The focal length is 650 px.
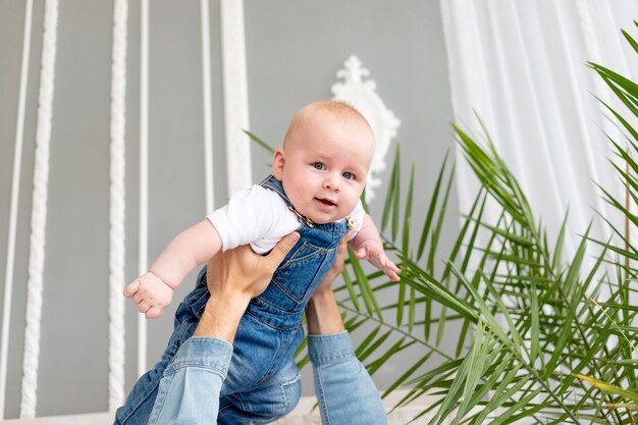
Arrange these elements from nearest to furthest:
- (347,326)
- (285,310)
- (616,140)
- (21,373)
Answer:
(285,310) < (347,326) < (616,140) < (21,373)

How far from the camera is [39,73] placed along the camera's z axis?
8.17 feet

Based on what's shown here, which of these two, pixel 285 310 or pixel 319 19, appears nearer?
pixel 285 310

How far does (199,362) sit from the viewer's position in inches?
34.3

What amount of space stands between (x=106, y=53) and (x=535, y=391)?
212 cm

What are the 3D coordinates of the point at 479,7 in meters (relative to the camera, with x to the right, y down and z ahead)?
(0.57, -0.73, 2.29)

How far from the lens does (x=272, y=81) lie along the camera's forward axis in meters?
2.52

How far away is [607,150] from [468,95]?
0.59 meters

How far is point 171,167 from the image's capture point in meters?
2.43

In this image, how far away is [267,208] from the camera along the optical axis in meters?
0.95

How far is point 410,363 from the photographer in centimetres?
232

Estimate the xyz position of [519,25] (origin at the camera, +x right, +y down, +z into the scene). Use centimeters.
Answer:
(66, -62, 214)

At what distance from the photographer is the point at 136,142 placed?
245 centimetres

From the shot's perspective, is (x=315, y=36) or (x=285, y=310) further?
(x=315, y=36)

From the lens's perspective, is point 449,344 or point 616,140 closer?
point 616,140

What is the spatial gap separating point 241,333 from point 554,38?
5.10ft

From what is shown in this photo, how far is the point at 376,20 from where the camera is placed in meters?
2.61

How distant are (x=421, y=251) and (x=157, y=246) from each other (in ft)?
3.84

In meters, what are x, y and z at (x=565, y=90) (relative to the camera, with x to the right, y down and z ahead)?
(0.76, -0.38, 1.99)

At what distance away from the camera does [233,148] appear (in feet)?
7.93

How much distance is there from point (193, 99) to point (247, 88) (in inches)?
8.4

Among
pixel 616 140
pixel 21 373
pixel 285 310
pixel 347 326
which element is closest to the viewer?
pixel 285 310

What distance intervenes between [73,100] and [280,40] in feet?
2.73
